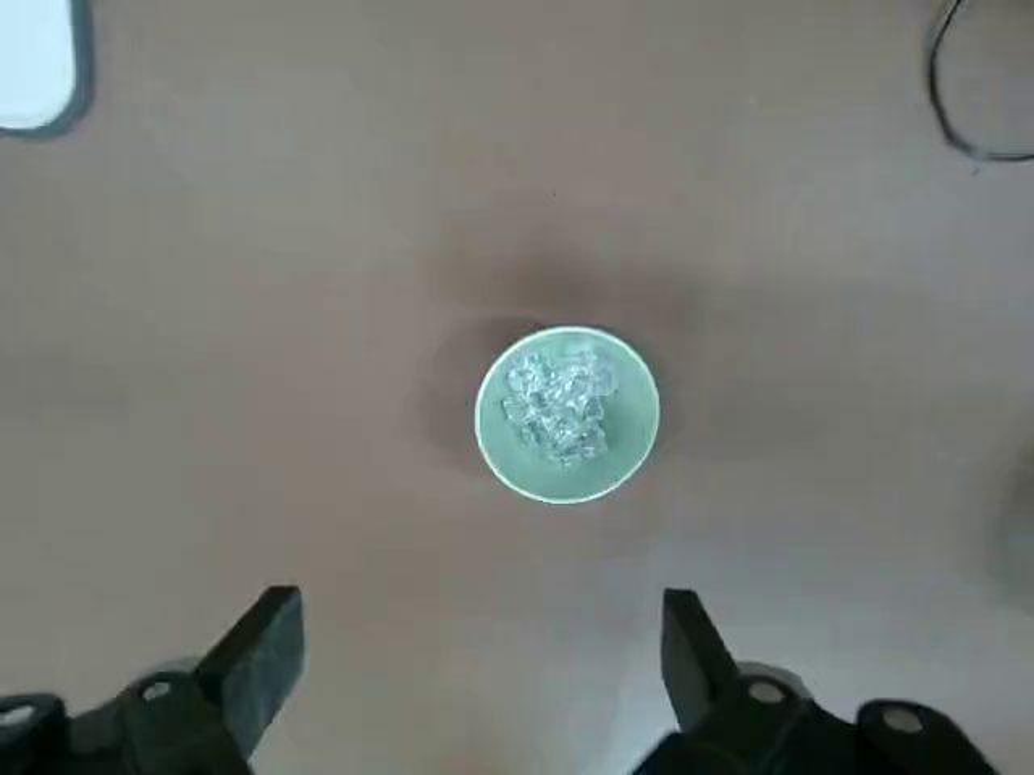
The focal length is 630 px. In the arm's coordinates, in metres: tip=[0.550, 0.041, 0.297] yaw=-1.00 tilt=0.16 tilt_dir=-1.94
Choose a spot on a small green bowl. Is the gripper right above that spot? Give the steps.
Small green bowl: at (569, 417)
Spot straight below the gripper: (475, 362)
Offset right in the picture ~ 0.064 m
Offset up in the picture ~ -0.034 m
Picture right, in the arm's axes = (cos(yaw), sin(yaw)) = (cos(-1.00), sin(-1.00)) = (0.540, -0.841)
Picture up, in the arm's axes = (-sin(yaw), cos(yaw)) = (0.841, 0.540)
Move = offset right * picture right + offset up * picture up = 0.064 * (0.540, -0.841) + (-0.034) * (0.841, 0.540) = (0.006, -0.072) m
Goal = tip + move = (0.550, 0.041) + (0.006, -0.072) = (0.556, -0.031) m
Length of the move = sqrt(0.006**2 + (-0.072)**2) = 0.072 m
Lined up (within 0.02 m)? 0.072 >= 0.02, so no
